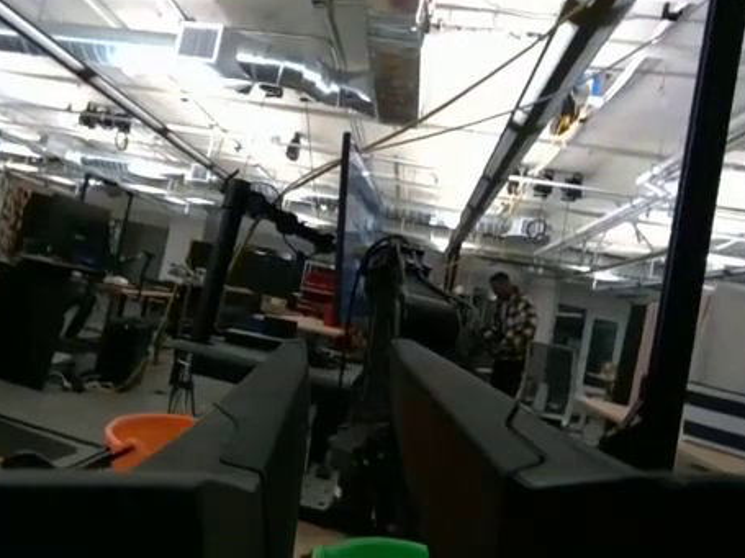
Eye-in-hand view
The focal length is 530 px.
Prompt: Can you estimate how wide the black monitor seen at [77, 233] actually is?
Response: 52.1 cm.

